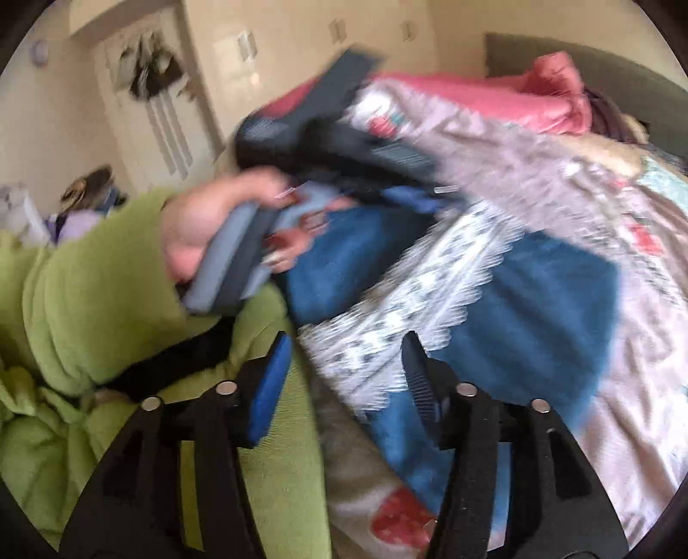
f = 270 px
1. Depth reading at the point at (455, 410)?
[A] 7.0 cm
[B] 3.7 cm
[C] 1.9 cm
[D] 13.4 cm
A
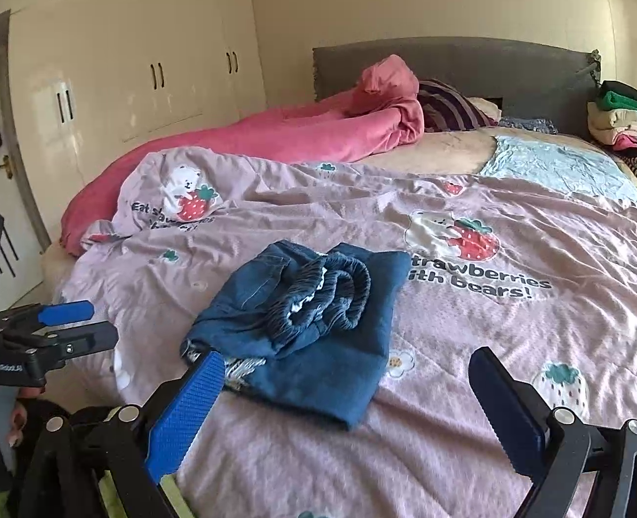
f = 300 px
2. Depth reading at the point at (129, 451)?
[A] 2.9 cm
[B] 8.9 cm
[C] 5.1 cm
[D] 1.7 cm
C
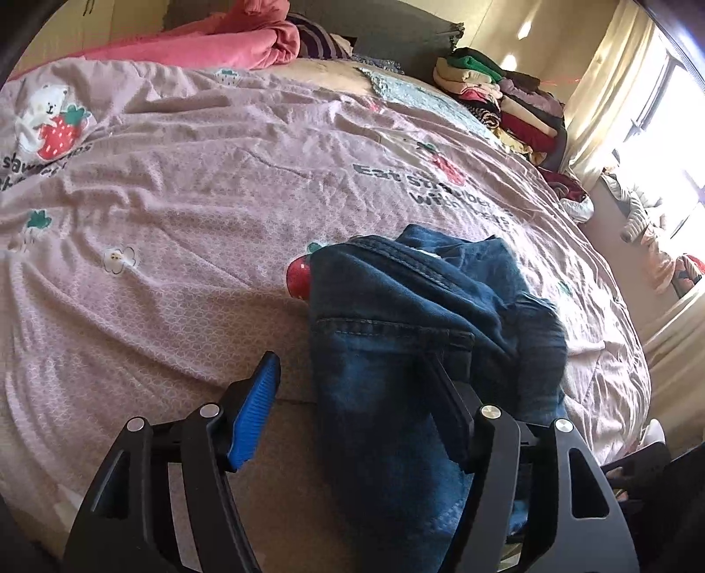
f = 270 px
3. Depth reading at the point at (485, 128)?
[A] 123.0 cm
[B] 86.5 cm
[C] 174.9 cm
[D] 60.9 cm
B
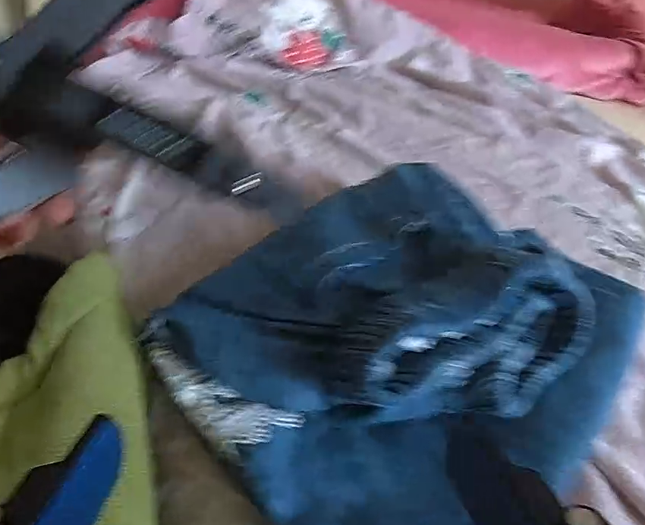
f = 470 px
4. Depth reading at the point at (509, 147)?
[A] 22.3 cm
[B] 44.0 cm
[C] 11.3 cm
B
